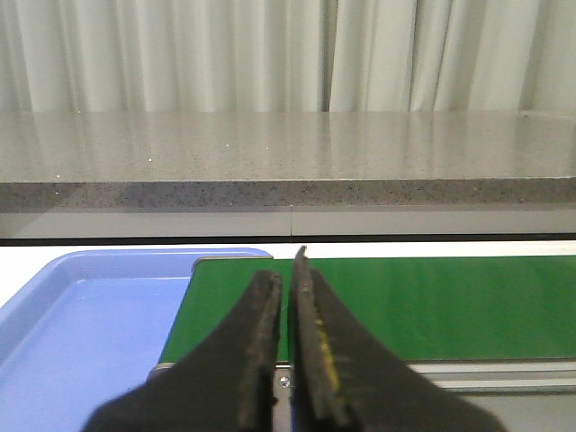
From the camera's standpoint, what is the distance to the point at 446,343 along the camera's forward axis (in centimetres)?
31.3

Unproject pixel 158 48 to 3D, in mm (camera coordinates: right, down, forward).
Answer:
(-304, -346, 1039)

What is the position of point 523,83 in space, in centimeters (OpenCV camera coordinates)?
(58.4, -28.1, 110.9)

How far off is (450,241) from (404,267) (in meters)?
0.24

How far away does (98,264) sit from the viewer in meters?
0.53

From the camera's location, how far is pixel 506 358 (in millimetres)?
299

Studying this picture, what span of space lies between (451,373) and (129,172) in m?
0.50

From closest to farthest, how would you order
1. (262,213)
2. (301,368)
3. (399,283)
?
(301,368), (399,283), (262,213)

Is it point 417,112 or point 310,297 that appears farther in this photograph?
point 417,112

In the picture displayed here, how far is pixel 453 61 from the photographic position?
1080 mm

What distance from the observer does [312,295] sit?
0.313 ft

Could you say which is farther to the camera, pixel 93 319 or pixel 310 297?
pixel 93 319

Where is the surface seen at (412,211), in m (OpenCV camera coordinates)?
(0.172, 0.021, 0.613)

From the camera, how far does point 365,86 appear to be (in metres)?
1.07

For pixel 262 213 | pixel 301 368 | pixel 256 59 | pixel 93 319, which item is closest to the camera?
pixel 301 368

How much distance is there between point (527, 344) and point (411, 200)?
310mm

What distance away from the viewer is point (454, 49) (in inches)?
42.01

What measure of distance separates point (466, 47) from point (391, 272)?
84.8 cm

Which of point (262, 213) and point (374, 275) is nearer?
point (374, 275)

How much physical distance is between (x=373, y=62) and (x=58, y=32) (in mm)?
736

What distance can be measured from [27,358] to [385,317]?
1.053ft

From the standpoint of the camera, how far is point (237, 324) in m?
0.08

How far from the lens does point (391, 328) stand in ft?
1.08
